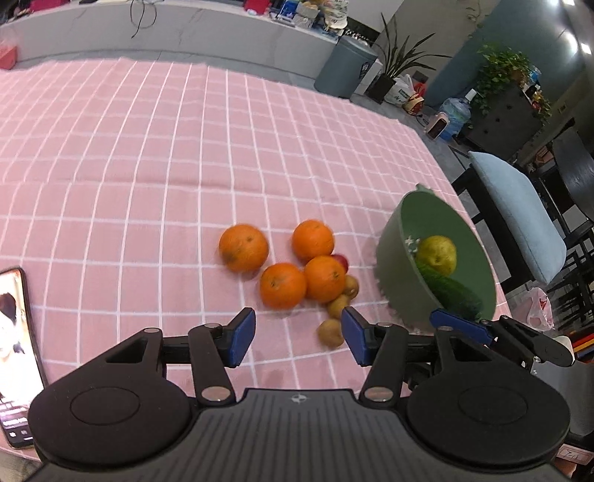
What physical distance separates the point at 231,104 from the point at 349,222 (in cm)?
27.4

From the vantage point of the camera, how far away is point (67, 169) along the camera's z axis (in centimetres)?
22.9

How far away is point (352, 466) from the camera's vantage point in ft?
0.125

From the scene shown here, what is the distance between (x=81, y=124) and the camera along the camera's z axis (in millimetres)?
264

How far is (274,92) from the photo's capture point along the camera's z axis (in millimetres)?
480

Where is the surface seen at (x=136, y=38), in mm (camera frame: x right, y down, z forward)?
(-905, -1169, 1004)

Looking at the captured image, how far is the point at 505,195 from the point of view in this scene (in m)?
0.605

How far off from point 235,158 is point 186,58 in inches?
54.63

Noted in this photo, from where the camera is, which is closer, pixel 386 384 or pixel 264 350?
pixel 386 384

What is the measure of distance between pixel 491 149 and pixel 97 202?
11.252 feet

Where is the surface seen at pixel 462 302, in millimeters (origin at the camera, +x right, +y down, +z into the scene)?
(156, 52, 228)

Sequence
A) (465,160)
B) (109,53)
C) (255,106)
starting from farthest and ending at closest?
(465,160)
(109,53)
(255,106)

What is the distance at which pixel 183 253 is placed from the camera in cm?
25.1

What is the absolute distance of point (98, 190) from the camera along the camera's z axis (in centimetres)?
23.8

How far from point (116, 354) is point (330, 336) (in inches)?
8.18

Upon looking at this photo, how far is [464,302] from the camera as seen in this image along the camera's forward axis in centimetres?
22.6

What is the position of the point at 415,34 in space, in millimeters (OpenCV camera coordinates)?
(895, -1635, 1505)

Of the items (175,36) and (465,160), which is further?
(465,160)

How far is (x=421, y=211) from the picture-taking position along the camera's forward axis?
36.5cm

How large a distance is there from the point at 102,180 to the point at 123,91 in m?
0.203

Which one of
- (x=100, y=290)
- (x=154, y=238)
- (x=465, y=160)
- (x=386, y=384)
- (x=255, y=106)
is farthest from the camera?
(x=465, y=160)

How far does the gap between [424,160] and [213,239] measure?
57.0cm

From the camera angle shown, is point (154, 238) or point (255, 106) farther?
point (255, 106)
